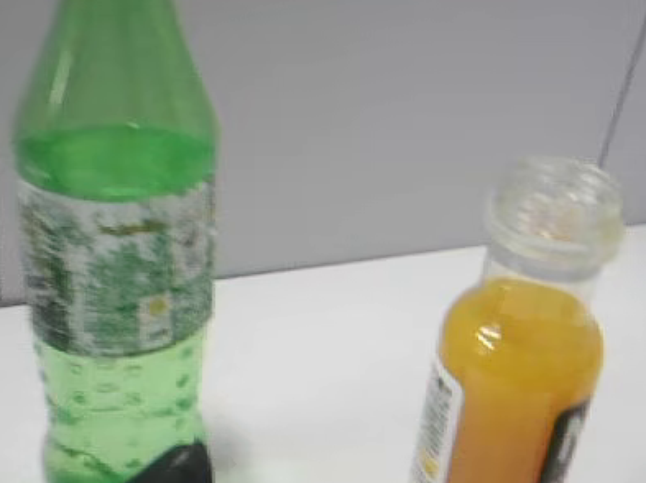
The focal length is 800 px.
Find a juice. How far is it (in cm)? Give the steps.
Location: (498, 478)
Edges: (428, 392), (584, 425)
Size in pixels = sqrt((584 - 428)**2 + (425 - 392)**2) = 159 px
True size ~ 4.9 cm
Distance from the camera = focal length * true size / size in pixels = 800 * 4.9 / 159 = 24.7 cm
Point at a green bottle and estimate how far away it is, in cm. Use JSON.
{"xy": [119, 248], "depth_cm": 25.6}
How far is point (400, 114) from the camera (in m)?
0.51
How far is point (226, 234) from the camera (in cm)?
50.0
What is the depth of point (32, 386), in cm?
40.1
